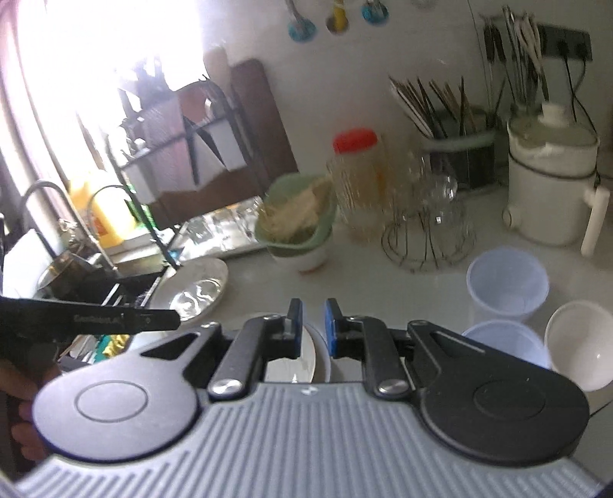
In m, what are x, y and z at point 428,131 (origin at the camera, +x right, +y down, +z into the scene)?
(0.220, -0.199, 0.478)

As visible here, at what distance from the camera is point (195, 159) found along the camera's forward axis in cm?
48.9

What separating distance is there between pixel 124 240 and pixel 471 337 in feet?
3.31

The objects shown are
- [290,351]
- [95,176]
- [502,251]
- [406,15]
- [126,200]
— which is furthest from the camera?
[126,200]

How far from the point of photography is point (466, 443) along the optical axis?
34 millimetres

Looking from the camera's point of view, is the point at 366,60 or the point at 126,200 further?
the point at 126,200

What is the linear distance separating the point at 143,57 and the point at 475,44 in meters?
0.66

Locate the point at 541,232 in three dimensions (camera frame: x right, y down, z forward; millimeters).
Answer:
(373, -8, 350)

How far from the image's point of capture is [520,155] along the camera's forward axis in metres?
0.33

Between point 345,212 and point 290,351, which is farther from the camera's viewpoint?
point 345,212

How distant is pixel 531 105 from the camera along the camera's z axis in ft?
1.30

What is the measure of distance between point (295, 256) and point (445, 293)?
233mm

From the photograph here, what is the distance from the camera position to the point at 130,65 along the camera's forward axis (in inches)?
14.51

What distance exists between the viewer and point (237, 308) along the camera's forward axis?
1.559 ft

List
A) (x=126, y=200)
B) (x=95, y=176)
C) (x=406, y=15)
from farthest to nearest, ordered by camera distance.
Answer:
(x=126, y=200) > (x=95, y=176) > (x=406, y=15)

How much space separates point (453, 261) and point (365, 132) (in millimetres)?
303

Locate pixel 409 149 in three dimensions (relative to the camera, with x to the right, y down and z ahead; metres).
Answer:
(0.184, -0.167, 0.497)

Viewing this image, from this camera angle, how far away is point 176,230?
645 millimetres

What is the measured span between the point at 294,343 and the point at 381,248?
41.8 cm

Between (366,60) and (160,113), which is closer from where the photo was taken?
(160,113)

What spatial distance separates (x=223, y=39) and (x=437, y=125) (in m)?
0.48

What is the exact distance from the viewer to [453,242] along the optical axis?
43.6 centimetres

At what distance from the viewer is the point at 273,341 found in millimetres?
89
